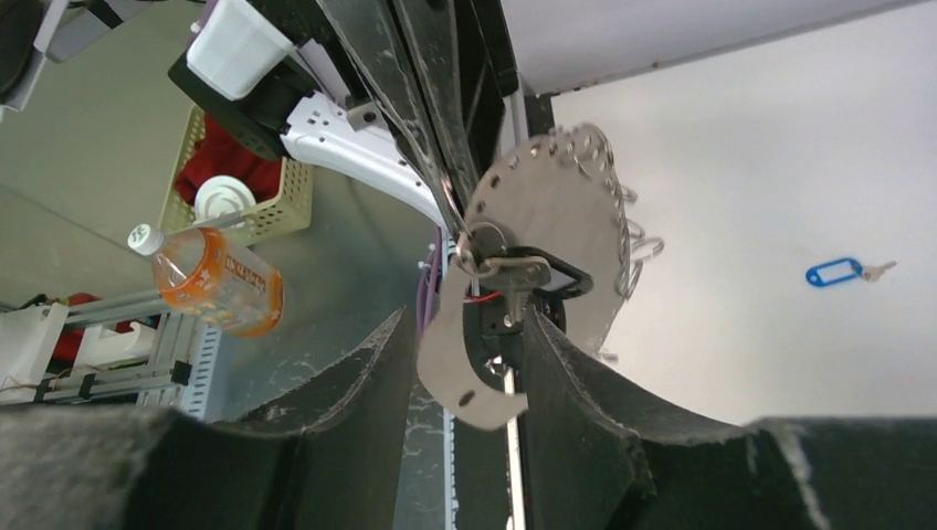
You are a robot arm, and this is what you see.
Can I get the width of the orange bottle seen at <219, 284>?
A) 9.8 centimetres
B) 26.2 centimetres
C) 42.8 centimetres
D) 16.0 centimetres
A)
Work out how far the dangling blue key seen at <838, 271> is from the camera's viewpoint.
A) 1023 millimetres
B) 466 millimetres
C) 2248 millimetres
B)
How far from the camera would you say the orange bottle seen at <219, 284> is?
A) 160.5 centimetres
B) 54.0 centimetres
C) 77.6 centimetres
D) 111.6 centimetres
B)
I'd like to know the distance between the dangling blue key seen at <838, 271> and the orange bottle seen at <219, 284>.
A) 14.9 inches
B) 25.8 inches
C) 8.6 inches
B)
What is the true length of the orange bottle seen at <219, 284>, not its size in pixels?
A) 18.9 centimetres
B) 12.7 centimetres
A)
